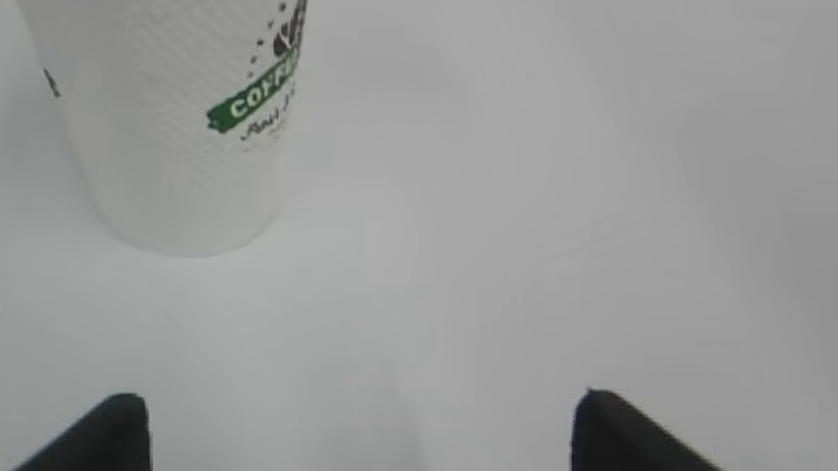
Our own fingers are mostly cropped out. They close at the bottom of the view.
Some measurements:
Q: Give the horizontal offset in the image from the fingertips to the paper cup. (in metres)
A: Left: 0.04 metres.
Q: How much farther forward along the gripper's pointing direction is the paper cup than the fingertips? (in metres)
A: 0.07 metres.
